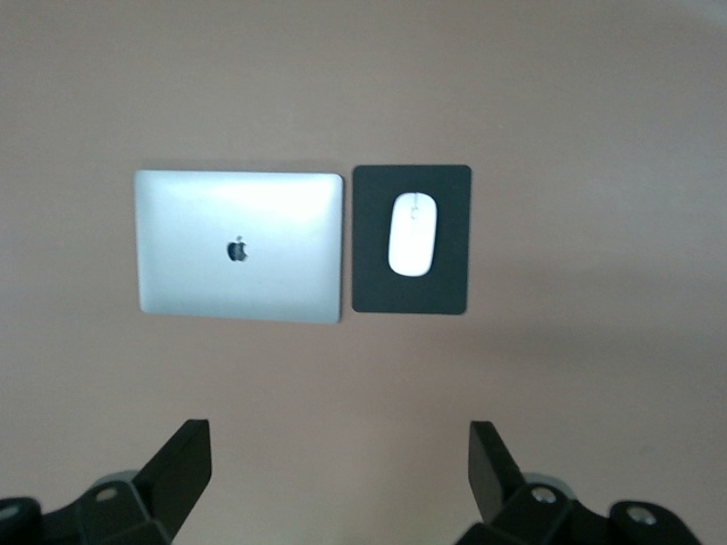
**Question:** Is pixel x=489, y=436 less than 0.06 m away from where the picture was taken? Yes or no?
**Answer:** no

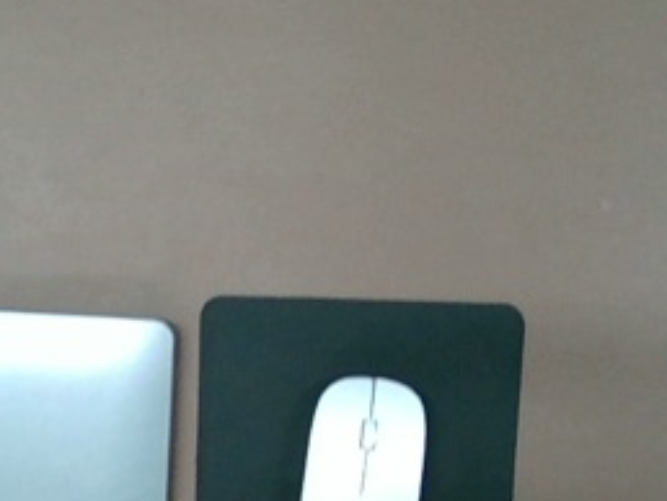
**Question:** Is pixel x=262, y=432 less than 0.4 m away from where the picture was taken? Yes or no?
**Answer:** no

